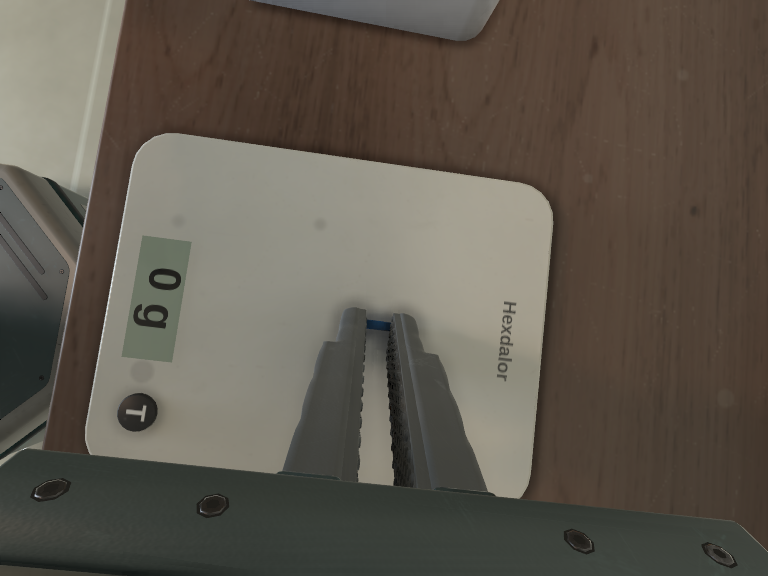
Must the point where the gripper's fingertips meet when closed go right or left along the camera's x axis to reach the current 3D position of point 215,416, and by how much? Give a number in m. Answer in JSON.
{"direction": "left", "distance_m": 0.078}

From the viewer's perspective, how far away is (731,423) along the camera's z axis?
0.787 feet

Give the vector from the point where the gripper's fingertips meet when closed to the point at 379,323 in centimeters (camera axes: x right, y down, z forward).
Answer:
(0.1, -0.5, -0.3)

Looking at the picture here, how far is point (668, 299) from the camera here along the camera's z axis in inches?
9.58

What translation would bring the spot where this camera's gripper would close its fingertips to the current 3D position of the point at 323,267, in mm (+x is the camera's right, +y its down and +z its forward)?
(-27, -33, 7)

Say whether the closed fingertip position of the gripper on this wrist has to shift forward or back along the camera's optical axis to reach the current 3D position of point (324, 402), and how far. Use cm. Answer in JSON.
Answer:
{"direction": "back", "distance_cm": 9.0}

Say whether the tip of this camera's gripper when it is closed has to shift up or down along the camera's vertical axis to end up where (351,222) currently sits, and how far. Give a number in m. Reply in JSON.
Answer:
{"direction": "up", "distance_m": 0.056}

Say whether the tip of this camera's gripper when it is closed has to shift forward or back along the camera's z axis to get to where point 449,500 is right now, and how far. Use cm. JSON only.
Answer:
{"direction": "back", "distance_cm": 13.4}

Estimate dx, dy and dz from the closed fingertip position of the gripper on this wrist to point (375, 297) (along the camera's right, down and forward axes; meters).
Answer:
(-0.001, -0.018, 0.007)

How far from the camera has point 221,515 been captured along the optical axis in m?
0.063

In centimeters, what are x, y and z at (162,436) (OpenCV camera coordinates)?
(-10.6, 7.1, 20.2)

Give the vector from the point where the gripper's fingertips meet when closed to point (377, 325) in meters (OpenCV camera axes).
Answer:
(0.000, -0.004, -0.003)

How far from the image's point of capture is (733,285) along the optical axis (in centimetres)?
24.6

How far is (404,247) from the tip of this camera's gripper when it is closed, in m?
0.047

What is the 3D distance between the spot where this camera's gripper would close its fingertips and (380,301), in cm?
1.7

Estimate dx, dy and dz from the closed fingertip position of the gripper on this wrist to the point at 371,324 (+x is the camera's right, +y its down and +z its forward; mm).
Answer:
(-2, -5, -3)

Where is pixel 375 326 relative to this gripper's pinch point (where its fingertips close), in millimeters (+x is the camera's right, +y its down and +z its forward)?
(0, -4, -3)
